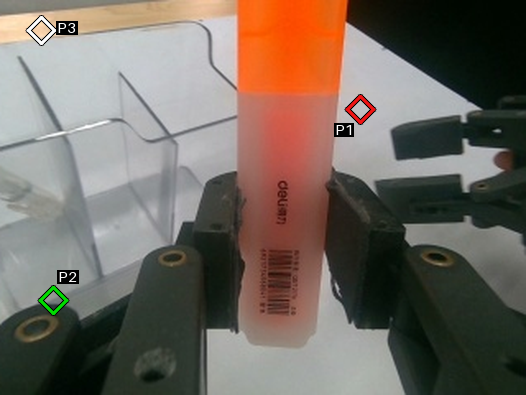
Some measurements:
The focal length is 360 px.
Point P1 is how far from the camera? The camera sees point P1 at a depth of 35.3 cm.
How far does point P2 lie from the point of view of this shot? The camera is separated from point P2 by 17.1 cm.
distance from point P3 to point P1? In the real scene, point P3 and point P1 are separated by 34.2 cm, point to point.
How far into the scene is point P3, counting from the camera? Point P3 has a depth from the camera of 36.4 cm.
